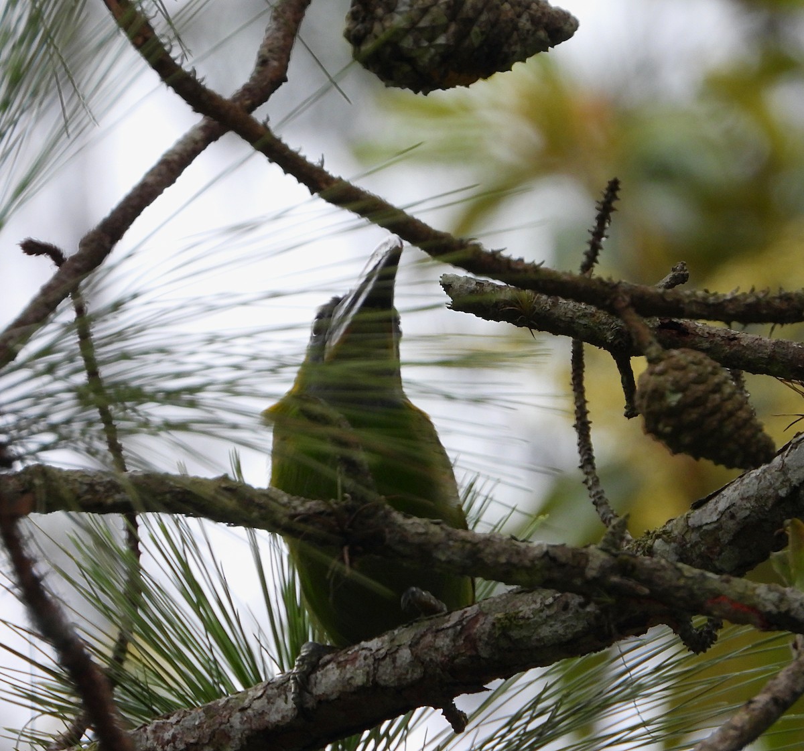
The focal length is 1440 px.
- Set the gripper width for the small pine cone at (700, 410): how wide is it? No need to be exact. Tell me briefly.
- 32 mm, roughly.
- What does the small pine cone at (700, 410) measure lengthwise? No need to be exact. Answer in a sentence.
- That's around 51 mm.
